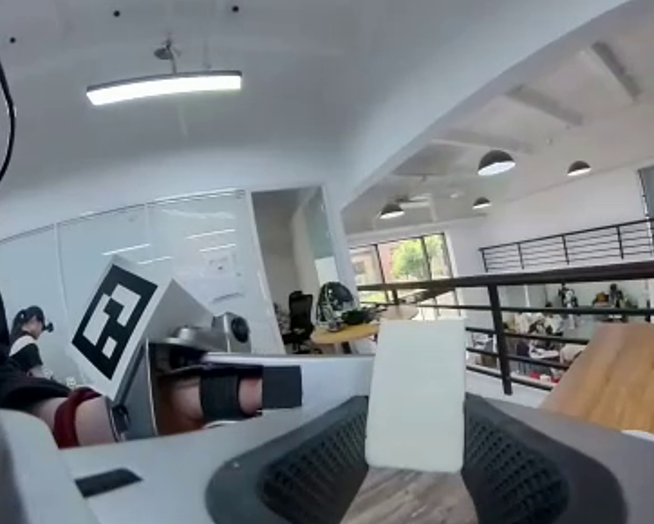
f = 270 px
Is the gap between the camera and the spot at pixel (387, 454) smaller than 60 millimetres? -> no
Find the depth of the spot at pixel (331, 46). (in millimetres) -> 2520 millimetres
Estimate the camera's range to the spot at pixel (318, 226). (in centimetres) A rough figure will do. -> 378 centimetres
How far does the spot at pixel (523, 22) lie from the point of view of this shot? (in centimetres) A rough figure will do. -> 92 centimetres
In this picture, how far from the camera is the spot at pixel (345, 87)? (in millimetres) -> 2965 millimetres
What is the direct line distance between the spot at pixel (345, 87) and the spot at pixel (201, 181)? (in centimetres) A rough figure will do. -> 193 centimetres
